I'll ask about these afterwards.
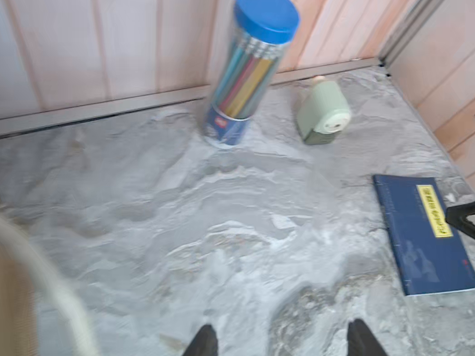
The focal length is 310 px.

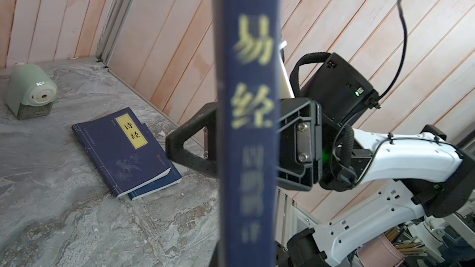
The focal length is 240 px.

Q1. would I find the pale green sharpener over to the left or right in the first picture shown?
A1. right

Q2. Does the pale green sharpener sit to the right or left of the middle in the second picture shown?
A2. left

